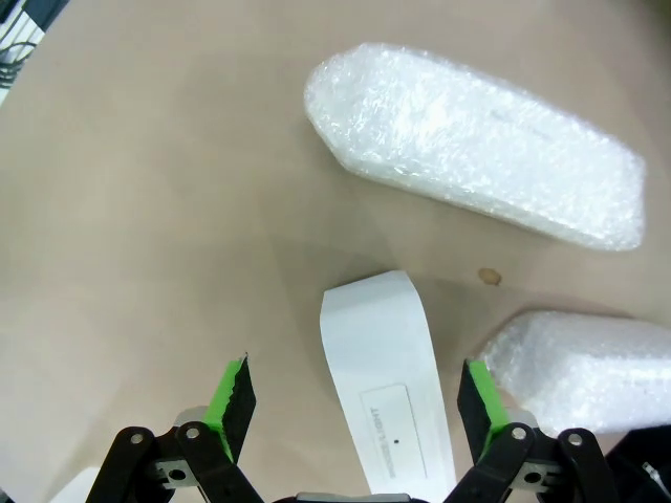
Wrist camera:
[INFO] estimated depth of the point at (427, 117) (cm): 13.4
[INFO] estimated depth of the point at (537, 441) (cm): 8.8
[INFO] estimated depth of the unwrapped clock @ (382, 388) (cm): 16.3
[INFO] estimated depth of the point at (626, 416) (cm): 16.5
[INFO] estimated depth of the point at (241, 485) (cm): 7.4
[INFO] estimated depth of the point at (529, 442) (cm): 8.5
